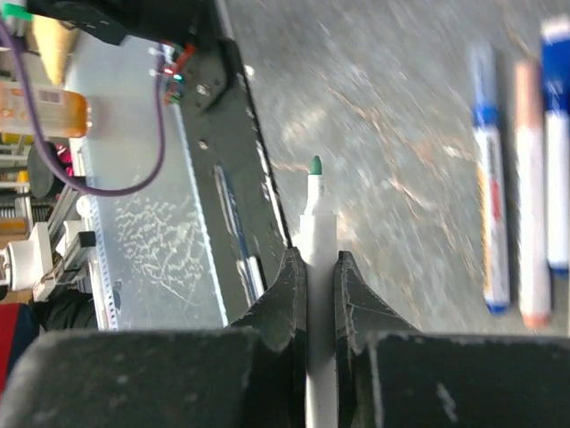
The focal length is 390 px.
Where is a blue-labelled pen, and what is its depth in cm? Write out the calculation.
Position in the image: (481, 51)
Edges: (481, 42), (498, 314)
Size in pixels = sqrt((498 - 481)^2 + (314 - 42)^2) = 273 px
Real size ≈ 14.0 cm
Distance = focal length * real size / size in pixels = 390 * 14.0 / 273 = 20.0 cm
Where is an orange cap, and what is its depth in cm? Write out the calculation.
Position in the image: (528, 70)
Edges: (527, 60), (529, 126)
Size in pixels = sqrt((529 - 527)^2 + (126 - 60)^2) = 66 px
Real size ≈ 3.0 cm
Distance = focal length * real size / size in pixels = 390 * 3.0 / 66 = 17.7 cm
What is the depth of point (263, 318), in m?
0.083
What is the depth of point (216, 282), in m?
0.393
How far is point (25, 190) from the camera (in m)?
3.226
